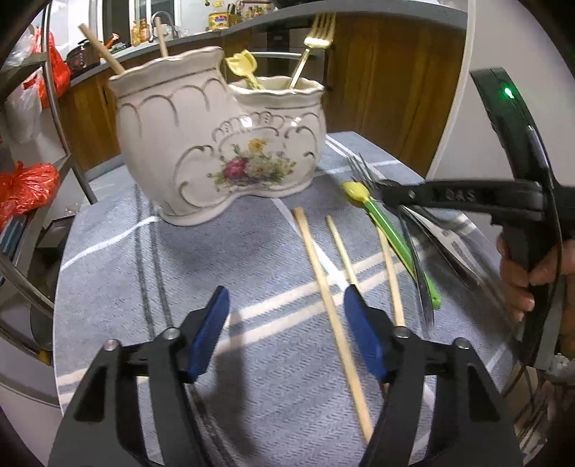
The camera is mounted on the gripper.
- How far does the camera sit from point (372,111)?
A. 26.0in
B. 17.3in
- B
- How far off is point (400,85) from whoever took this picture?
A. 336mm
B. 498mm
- A
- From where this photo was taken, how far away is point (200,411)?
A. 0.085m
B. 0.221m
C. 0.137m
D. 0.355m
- A
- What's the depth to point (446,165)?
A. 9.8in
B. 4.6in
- A
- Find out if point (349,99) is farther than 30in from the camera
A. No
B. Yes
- A
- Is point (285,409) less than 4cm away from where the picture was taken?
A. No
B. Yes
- A
